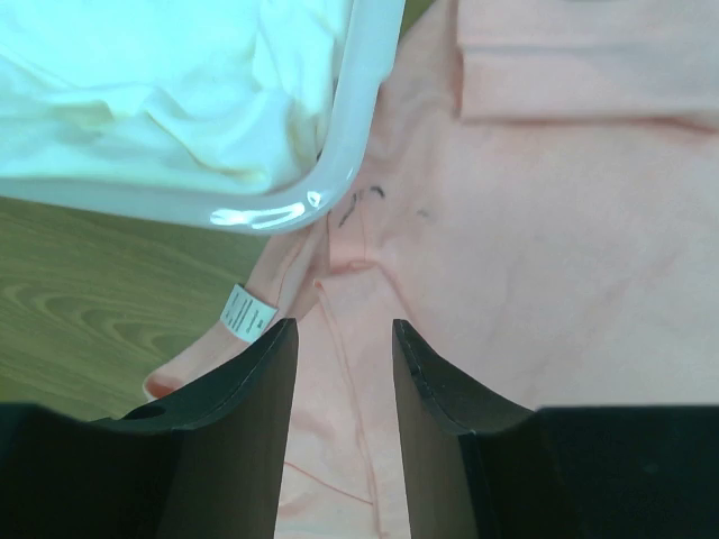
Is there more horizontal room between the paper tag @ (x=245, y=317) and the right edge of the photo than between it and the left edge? yes
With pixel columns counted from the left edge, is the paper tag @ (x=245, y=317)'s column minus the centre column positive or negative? negative
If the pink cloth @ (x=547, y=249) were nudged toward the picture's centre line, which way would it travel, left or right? left
